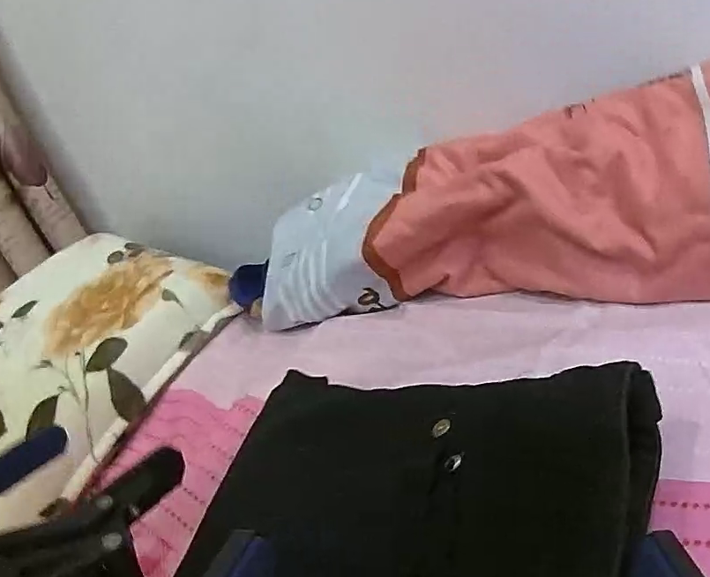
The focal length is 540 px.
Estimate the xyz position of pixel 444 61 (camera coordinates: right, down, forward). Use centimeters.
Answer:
(7.5, -21.7, 47.6)

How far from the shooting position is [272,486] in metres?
0.295

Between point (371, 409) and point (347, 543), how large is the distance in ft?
0.288

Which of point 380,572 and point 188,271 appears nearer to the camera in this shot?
point 380,572

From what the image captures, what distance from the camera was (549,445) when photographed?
0.205 metres

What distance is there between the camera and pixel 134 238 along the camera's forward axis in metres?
0.944

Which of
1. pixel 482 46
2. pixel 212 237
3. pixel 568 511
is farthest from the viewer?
pixel 212 237

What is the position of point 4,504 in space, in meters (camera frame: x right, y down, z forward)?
(-0.354, 0.183, 0.419)

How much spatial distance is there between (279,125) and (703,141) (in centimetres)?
47.0

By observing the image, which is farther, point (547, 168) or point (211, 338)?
point (211, 338)

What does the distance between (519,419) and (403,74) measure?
15.40 inches

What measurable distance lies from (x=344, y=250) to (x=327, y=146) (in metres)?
0.198

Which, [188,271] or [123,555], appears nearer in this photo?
[123,555]

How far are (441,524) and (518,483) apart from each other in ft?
0.125

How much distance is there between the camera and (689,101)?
1.000ft

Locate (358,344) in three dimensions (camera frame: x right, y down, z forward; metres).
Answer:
(0.003, 0.047, 0.453)

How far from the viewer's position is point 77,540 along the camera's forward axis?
153 mm

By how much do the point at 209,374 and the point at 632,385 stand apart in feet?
1.394

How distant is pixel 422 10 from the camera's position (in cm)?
45.5

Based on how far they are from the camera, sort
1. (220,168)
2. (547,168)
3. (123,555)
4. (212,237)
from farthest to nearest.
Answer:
(212,237), (220,168), (547,168), (123,555)

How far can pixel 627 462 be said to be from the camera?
17.4 cm

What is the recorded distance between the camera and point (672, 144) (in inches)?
11.92

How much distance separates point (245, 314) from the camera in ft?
1.975
